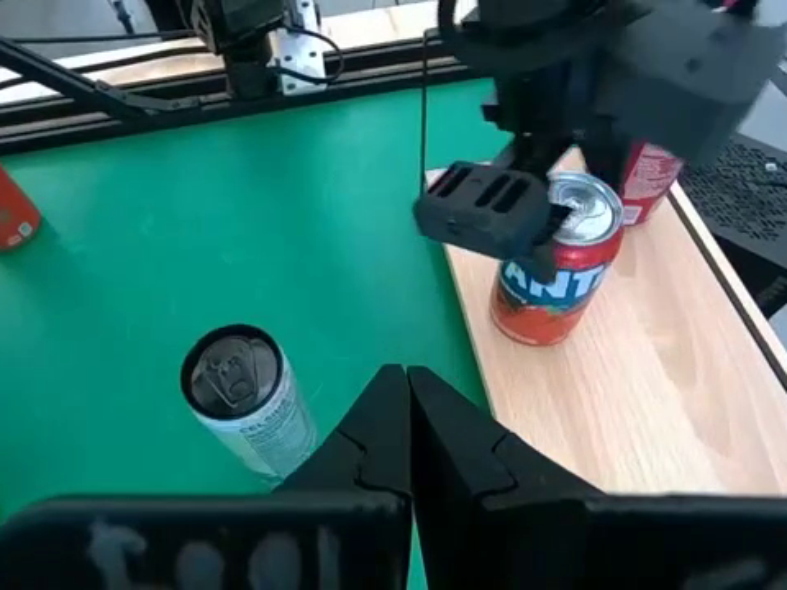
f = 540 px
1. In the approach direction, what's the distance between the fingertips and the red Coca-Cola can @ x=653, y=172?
295mm.
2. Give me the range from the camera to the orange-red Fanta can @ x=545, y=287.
316mm.
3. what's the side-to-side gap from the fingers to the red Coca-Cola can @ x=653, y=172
206mm right.
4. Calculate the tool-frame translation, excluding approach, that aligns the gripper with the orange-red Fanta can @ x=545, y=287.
103mm right, 50mm down.
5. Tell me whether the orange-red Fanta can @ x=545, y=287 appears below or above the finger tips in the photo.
Above.
